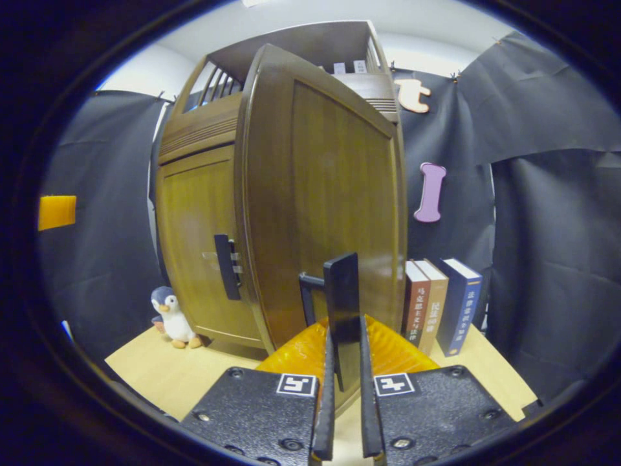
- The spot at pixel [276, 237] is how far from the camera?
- 13.7 centimeters.
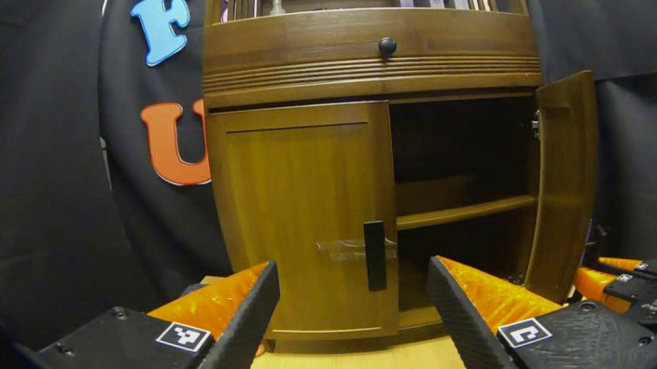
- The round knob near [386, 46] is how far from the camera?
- 35.3 centimeters.
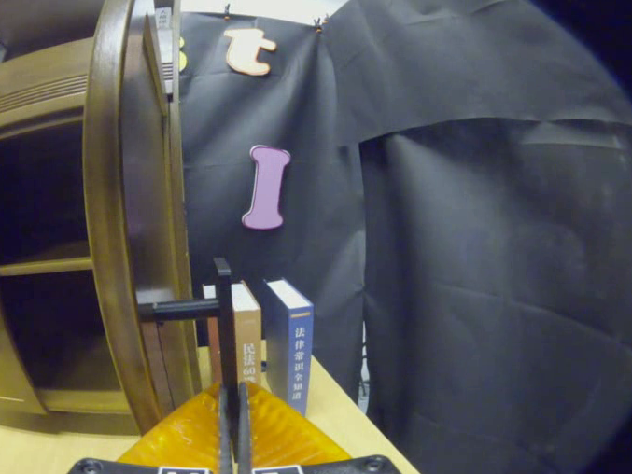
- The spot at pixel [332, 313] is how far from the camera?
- 113.3 centimeters.
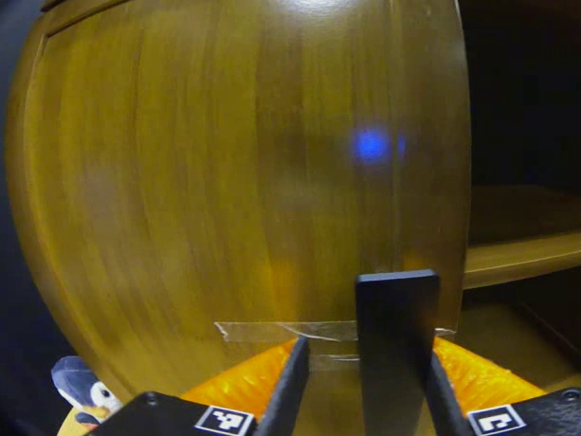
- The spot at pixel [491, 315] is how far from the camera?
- 42.6 centimeters.
